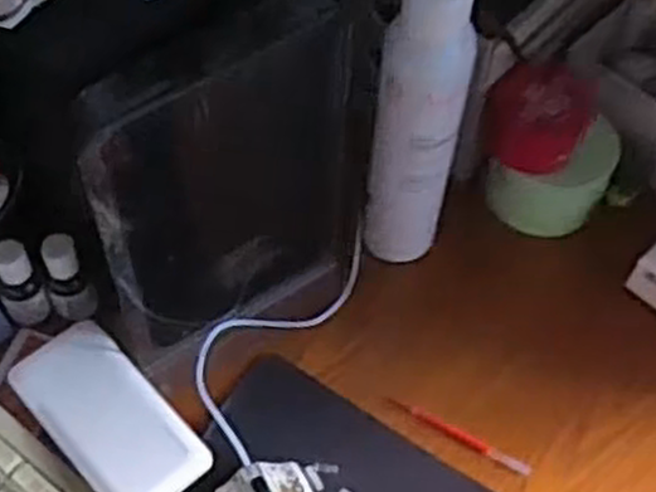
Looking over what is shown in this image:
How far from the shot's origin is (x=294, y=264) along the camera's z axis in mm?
711

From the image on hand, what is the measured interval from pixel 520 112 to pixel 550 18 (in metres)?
0.076

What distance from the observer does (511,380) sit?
699 millimetres

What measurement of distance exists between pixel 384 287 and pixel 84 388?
0.804ft

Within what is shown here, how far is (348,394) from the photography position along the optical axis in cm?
69.3

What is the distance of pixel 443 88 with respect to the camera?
2.023 feet

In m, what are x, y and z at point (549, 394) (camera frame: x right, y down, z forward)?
(0.154, 0.105, 0.692)

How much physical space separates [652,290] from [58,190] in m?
0.426

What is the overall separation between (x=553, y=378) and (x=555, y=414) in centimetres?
2.8

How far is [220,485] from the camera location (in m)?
0.631

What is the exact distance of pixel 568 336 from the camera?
71.7 centimetres

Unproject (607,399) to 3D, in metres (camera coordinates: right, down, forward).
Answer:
(0.193, 0.108, 0.692)

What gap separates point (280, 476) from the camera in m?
0.627

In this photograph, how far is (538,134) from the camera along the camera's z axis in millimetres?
710

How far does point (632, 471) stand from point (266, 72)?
0.373 metres

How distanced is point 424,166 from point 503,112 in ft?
0.293

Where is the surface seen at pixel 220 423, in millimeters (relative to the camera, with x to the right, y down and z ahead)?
(-75, 124, 664)

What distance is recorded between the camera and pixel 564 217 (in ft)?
2.446
